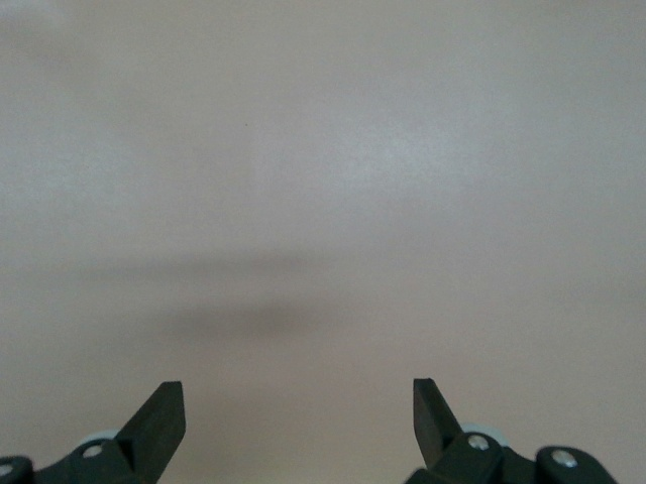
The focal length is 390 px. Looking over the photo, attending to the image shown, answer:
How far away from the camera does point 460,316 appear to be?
597 millimetres

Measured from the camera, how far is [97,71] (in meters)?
0.56

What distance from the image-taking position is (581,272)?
585 millimetres

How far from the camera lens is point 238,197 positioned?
58.1 centimetres

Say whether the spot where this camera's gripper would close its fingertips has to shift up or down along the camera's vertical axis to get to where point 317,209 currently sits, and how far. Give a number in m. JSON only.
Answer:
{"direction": "up", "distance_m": 0.111}

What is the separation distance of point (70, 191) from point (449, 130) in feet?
1.88

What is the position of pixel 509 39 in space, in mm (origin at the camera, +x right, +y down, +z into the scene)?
(260, -289, 547)

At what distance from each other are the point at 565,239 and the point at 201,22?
0.62 m

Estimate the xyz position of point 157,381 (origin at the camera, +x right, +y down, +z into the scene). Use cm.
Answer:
(-26.6, 22.0, 61.7)

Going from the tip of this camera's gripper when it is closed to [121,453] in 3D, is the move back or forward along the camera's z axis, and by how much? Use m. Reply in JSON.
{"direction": "back", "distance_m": 0.057}

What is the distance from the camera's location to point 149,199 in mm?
583

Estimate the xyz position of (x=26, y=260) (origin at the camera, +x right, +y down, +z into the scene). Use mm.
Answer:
(-462, 26, 598)

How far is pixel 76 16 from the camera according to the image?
0.55 meters

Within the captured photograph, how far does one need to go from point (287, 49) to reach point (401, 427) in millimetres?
600

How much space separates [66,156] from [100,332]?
0.898 ft

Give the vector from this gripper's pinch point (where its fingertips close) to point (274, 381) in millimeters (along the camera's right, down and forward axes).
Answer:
(-70, 158, 451)

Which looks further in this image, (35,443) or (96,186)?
(35,443)

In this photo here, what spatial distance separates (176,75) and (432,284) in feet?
1.60

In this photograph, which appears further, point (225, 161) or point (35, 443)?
point (35, 443)

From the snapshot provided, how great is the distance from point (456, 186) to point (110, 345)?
1.929 ft

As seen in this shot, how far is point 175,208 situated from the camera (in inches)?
23.01

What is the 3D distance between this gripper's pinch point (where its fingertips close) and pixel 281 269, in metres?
0.43

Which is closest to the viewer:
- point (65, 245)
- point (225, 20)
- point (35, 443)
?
point (225, 20)

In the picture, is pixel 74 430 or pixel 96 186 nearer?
pixel 96 186

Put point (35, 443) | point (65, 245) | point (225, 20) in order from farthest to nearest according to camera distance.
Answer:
point (35, 443)
point (65, 245)
point (225, 20)

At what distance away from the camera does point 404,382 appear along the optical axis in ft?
2.00

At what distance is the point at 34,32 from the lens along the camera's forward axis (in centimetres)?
55.8
